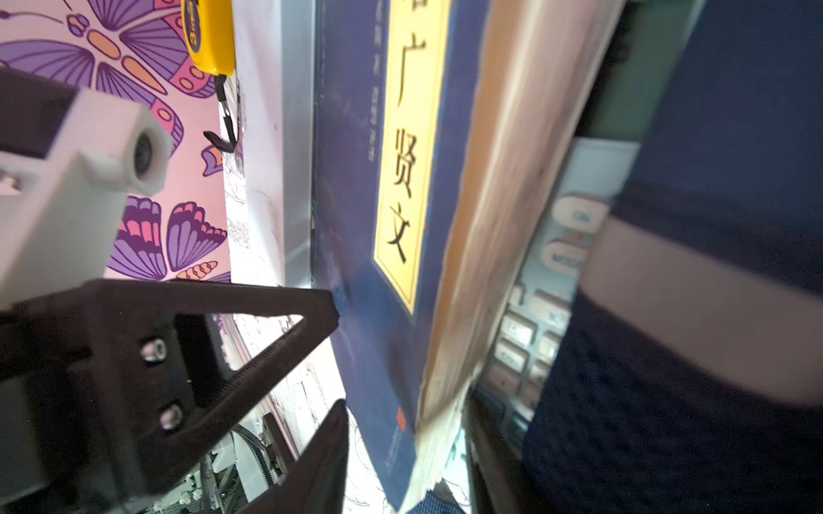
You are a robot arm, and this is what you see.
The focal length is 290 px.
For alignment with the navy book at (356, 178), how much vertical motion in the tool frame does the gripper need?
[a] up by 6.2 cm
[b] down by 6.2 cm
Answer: [a] up by 6.2 cm
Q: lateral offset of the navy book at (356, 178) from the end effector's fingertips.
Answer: Left by 1.6 cm.
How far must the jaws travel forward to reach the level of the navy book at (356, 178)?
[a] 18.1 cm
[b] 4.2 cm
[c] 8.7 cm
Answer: [b] 4.2 cm
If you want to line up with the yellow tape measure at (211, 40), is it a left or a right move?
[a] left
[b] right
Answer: [a] left
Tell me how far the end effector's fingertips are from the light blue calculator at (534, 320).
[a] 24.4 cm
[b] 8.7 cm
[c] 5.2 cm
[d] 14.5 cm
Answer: [c] 5.2 cm
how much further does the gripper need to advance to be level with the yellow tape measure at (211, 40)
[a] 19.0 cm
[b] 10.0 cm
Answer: [a] 19.0 cm
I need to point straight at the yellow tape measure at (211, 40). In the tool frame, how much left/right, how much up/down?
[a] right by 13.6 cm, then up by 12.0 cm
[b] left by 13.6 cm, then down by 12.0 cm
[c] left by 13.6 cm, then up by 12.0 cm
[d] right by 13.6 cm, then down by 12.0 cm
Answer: [c] left by 13.6 cm, then up by 12.0 cm
